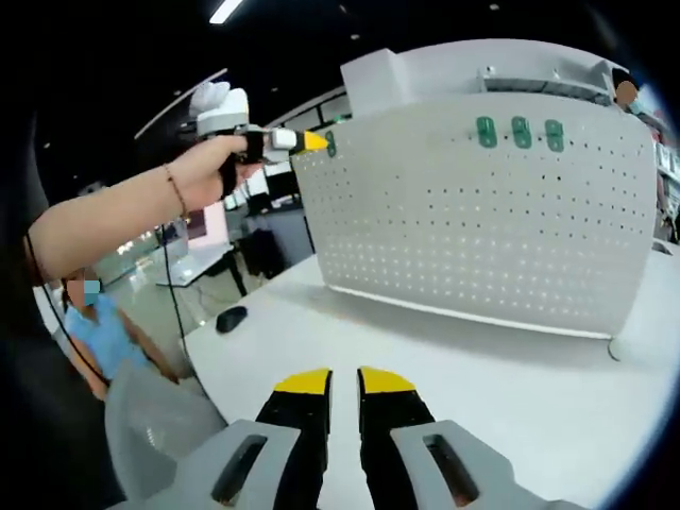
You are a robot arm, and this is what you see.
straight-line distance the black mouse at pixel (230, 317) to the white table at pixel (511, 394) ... 59.5 centimeters
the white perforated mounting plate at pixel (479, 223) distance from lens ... 28.8 centimeters
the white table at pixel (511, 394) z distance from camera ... 20.1 centimeters
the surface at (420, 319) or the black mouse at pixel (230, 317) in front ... The surface at (420, 319)
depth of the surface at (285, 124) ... 396.5 centimeters
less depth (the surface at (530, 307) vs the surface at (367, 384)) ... The surface at (367, 384)
